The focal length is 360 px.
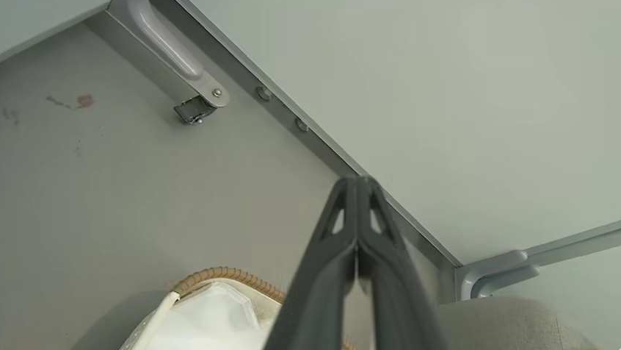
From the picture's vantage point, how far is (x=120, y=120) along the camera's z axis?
551mm

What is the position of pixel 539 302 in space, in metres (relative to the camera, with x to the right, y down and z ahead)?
(0.385, 0.215, 0.570)

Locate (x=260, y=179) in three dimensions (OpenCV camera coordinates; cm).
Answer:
(-8.8, 0.8, 68.2)

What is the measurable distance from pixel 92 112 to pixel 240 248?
28.9cm

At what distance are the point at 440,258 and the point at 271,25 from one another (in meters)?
0.74

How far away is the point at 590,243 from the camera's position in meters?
0.75

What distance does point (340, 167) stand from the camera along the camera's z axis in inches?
33.52

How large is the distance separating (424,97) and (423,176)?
19.2cm

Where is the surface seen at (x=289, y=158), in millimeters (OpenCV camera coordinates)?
(-40, -35, 754)

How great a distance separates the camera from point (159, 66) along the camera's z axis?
2.061ft

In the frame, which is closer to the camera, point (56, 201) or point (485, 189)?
point (56, 201)

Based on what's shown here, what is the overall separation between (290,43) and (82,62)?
315 mm

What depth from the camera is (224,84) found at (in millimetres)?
719

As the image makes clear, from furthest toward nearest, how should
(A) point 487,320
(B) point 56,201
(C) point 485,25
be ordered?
(A) point 487,320, (C) point 485,25, (B) point 56,201

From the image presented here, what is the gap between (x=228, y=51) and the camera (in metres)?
0.75

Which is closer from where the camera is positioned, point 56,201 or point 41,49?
point 56,201

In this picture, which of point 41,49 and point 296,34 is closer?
point 41,49

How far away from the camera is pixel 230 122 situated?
687mm

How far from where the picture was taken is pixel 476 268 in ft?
2.92

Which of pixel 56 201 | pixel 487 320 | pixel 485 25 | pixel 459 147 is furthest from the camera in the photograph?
pixel 459 147

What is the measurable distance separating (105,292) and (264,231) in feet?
0.83

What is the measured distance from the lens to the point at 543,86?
0.55 metres

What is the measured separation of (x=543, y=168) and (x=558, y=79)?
0.619 ft
